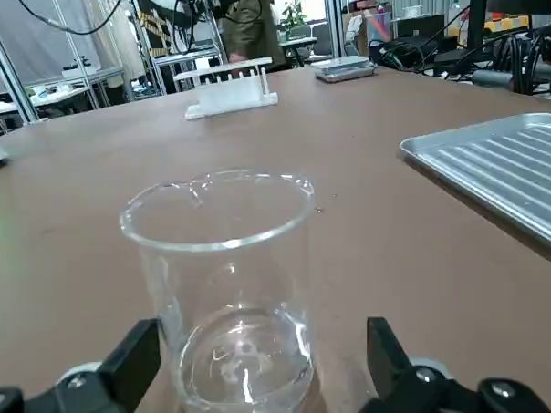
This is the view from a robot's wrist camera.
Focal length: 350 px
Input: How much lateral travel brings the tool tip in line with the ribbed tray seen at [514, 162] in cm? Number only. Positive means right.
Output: 23.4
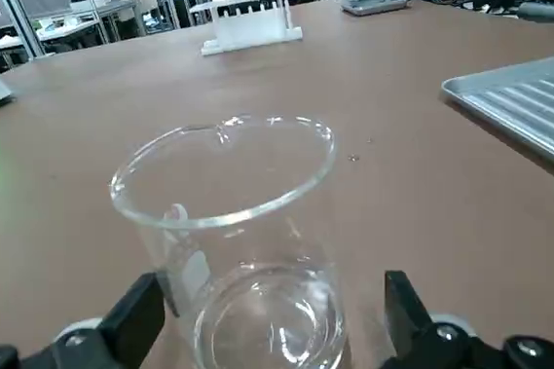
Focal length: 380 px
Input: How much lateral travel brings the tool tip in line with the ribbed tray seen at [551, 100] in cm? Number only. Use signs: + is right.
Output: 24.1
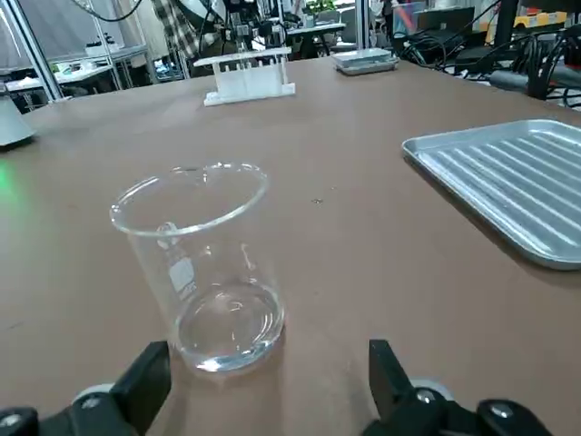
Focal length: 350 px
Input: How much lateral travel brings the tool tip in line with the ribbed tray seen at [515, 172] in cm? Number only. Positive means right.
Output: 23.4
